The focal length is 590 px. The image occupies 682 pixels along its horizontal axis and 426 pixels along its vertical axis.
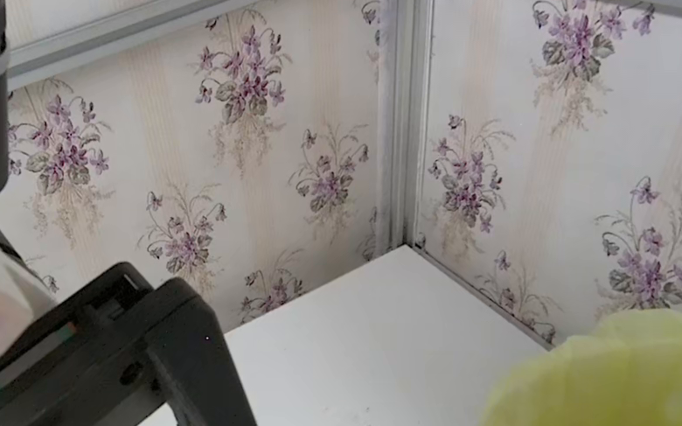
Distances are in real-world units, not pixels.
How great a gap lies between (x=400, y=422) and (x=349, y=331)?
14.1 cm

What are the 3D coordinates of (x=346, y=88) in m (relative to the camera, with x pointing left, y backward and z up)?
(0.003, -0.791, 0.142)

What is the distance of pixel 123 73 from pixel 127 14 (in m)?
0.063

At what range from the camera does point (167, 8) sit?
58.5 cm

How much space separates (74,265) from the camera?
0.652 m

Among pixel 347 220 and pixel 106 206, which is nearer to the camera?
pixel 106 206

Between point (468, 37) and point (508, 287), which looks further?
point (508, 287)

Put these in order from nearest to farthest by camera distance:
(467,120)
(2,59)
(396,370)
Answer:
(2,59)
(396,370)
(467,120)

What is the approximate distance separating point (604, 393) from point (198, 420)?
0.250m

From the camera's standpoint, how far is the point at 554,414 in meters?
0.318

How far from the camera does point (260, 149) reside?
0.750 meters

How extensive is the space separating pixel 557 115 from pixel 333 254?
13.33 inches

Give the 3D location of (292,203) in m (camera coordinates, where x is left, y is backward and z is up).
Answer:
(0.071, -0.815, 0.010)

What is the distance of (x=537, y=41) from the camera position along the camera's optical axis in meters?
0.684

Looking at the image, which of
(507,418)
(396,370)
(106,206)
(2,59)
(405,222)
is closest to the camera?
(2,59)

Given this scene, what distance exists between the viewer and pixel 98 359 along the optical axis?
0.466 ft

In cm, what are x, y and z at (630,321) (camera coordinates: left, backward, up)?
(-14.6, -36.2, -5.7)

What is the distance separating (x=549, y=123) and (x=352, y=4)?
0.811ft

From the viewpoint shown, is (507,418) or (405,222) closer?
(507,418)

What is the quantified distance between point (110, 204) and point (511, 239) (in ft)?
1.564

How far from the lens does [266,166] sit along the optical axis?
766mm

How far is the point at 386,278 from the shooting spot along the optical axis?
0.852 m

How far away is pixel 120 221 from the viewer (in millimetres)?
669
